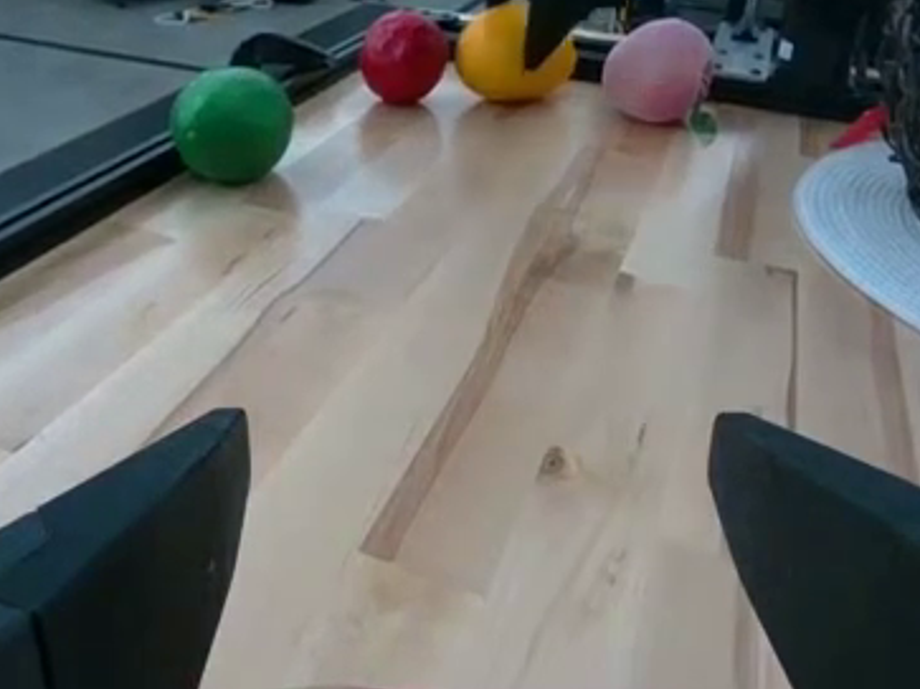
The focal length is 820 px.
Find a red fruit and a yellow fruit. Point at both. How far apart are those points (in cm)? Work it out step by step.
Red fruit: pixel (406, 54), depth: about 60.4 cm
Yellow fruit: pixel (495, 77), depth: about 62.3 cm
Offset across the image: about 6.8 cm
Depth offset = 62.3 - 60.4 = 1.9 cm
Distance = sqrt(offset across the image^2 + depth offset^2) = sqrt(6.8^2 + 1.9^2) = 7.1 cm
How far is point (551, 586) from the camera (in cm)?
27.1
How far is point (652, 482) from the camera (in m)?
0.309
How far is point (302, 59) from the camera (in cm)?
61.4
